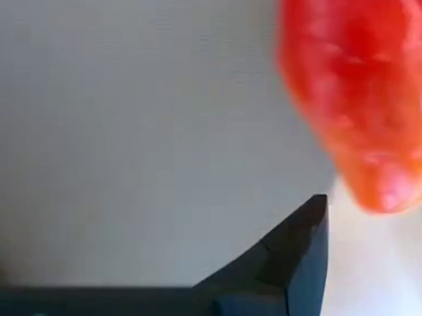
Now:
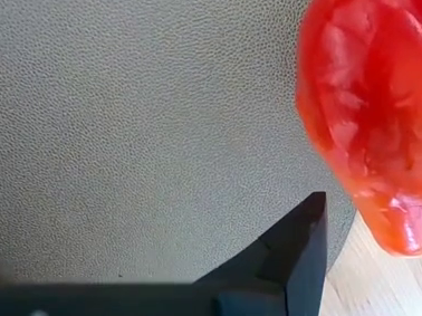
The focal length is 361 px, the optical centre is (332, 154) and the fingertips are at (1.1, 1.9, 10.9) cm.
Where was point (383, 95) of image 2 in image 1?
[362, 51]
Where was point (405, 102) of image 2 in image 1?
[383, 58]
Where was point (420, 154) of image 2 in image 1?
[397, 110]
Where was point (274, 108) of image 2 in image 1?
[255, 69]
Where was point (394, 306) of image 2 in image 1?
[373, 273]
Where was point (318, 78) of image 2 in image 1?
[299, 31]
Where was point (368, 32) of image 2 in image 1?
out of view
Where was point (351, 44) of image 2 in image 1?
out of view
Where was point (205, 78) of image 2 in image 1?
[189, 35]
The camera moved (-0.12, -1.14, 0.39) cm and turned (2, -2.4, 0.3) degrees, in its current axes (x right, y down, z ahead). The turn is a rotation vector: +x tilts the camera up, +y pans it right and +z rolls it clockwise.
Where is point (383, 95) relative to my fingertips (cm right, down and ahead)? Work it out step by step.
In image 1: (362, 51)
Lens distortion: small
Without the rotation = (362, 51) rotated by (-2, 2.4, -0.3) degrees = (376, 64)
Disparity in y = 64 - 95 = -31 px
Pixels from centre = 64 - 154 = -90 px
Depth = (focal length * move down - pixels from centre * move ahead) / disparity = (361 * (-1.14) - (-90) * 0.39) / (-31) = (-411.54 - (-35.1)) / (-31) = -376.44 / (-31) = 12.1 cm
Right of the camera = (x - centre x) * depth / focal length = (383 - 332) * 12.1 / 361 = 1.7 cm
Down from the camera = (y - centre y) * depth / focal length = (95 - 154) * 12.1 / 361 = -2.0 cm
Offset = (right, down, depth) - fingertips = (1.7, -2.0, 12.1) - (1.1, 1.9, 10.9) = (0.6, -3.9, 1.2) cm
Between the fingers? no
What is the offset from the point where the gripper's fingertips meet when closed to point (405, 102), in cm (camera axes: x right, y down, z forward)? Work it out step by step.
In image 1: (383, 58)
Lens distortion: small
Without the rotation = (383, 58) rotated by (-2, 2.4, -0.3) degrees = (398, 70)
Disparity in y = 70 - 102 = -32 px
Pixels from centre = 70 - 154 = -84 px
Depth = (focal length * move down - pixels from centre * move ahead) / disparity = (361 * (-1.14) - (-84) * 0.39) / (-32) = (-411.54 - (-32.76)) / (-32) = -378.78 / (-32) = 11.8 cm
Right of the camera = (x - centre x) * depth / focal length = (405 - 332) * 11.8 / 361 = 2.4 cm
Down from the camera = (y - centre y) * depth / focal length = (102 - 154) * 11.8 / 361 = -1.7 cm
Offset = (right, down, depth) - fingertips = (2.4, -1.7, 11.8) - (1.1, 1.9, 10.9) = (1.3, -3.6, 0.9) cm
Between the fingers? no
